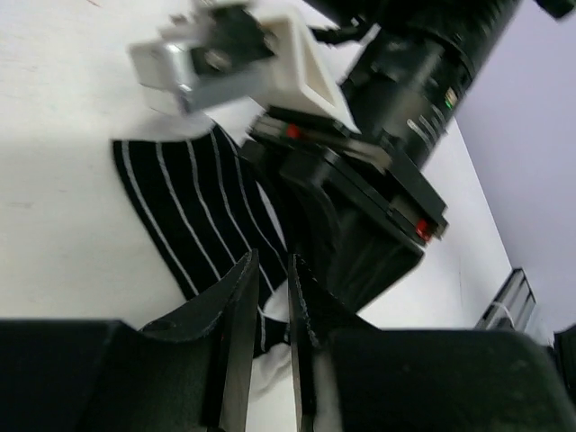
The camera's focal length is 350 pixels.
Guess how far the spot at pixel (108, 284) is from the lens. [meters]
It's roughly 0.171 m from the lens.

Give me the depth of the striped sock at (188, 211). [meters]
Maybe 0.206 m.

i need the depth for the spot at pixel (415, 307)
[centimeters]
Depth: 36.3 cm.

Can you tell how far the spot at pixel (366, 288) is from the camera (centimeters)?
Maybe 19.5 cm.

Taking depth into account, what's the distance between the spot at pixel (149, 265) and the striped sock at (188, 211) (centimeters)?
They're about 3.8 cm apart.

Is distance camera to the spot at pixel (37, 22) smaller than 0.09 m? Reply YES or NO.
NO

